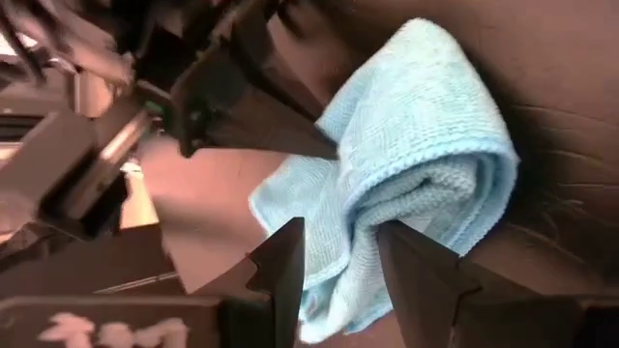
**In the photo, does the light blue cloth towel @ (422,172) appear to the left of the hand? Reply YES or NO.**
NO

